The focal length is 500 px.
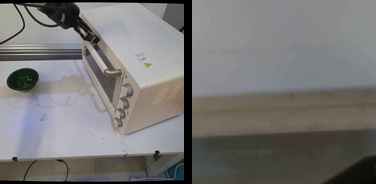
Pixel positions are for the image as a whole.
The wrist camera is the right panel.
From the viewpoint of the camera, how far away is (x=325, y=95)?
216mm

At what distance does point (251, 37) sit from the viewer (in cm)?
22.5

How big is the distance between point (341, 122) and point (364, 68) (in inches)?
1.50

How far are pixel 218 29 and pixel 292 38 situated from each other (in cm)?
3.4

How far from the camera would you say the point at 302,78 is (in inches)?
8.43

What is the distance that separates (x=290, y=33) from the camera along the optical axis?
22.3 centimetres

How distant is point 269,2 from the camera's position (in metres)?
0.230

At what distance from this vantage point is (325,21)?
22.2 centimetres

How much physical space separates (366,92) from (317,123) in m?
0.037

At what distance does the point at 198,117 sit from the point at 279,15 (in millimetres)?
60

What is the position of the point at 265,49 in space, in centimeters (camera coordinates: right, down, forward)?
(-0.8, -1.9, 22.2)

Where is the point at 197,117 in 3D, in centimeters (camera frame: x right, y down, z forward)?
(-3.9, 1.1, 23.6)

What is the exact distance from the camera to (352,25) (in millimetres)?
220

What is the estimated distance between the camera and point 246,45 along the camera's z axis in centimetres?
22.4

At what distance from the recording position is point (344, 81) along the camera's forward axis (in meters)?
0.211

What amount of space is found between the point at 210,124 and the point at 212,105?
21mm

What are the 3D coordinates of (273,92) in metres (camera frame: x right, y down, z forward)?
(-0.005, 0.000, 0.215)
